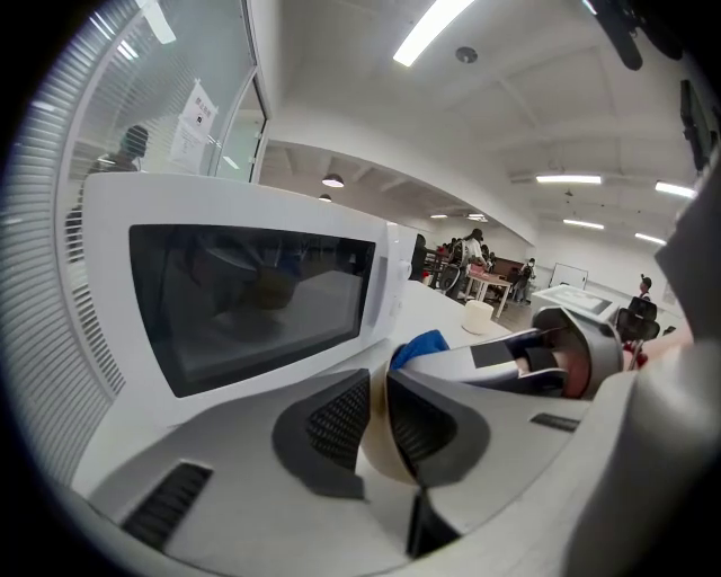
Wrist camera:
Measured from the camera, point (310, 317) is 0.21 m away.
Measured from the camera, point (334, 145) is 2.10 m away.
Measured from the camera, point (323, 151) is 2.17 m away.
Measured from the camera, point (498, 154) is 2.37 m away.
